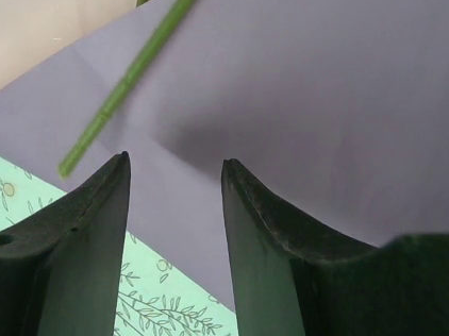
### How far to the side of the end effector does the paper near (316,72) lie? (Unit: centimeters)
right by 6 centimetres

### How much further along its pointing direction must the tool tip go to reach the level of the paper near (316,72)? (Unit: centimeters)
roughly 4 centimetres

